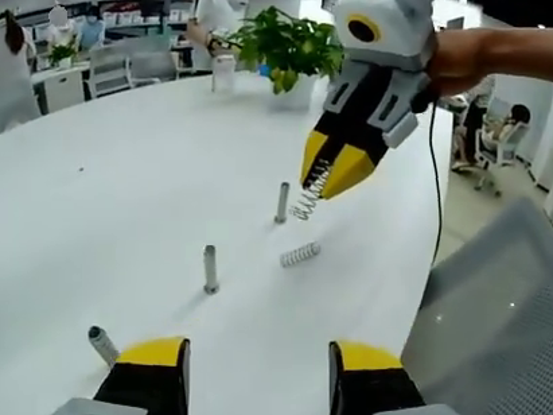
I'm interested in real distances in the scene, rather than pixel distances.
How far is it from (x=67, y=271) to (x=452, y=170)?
3.586 meters

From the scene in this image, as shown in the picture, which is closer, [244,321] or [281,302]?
[244,321]

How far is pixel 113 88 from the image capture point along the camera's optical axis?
242.4 cm

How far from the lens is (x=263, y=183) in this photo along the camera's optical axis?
47.8 cm

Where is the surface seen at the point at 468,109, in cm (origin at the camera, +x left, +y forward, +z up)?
(-234.2, 273.1, 118.4)

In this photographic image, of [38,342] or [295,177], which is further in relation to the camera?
[295,177]

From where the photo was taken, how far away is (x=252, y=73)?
149.9cm

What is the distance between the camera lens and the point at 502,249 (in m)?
0.250

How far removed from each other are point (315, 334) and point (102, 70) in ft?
10.131

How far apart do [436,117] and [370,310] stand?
1.324 metres

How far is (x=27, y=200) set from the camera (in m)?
0.361

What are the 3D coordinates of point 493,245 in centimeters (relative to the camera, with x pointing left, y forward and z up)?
(-26.1, 26.7, -4.4)

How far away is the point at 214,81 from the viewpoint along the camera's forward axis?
0.969m

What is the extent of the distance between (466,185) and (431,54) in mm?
3124

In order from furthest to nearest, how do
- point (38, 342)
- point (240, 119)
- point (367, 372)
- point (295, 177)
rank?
point (240, 119), point (295, 177), point (38, 342), point (367, 372)

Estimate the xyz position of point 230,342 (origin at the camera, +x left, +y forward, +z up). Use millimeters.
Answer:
(41, 239, -124)

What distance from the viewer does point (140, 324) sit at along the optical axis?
0.237 meters

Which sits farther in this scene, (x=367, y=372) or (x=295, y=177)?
(x=295, y=177)

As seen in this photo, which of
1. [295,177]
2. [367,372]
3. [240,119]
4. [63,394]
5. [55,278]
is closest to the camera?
[367,372]

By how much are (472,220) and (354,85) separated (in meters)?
2.441

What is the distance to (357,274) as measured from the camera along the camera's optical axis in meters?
0.330

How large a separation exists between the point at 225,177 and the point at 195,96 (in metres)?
0.621

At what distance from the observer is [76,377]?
173mm
